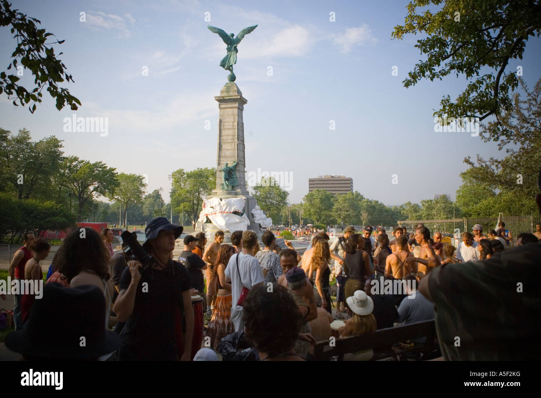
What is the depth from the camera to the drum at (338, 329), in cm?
535.0
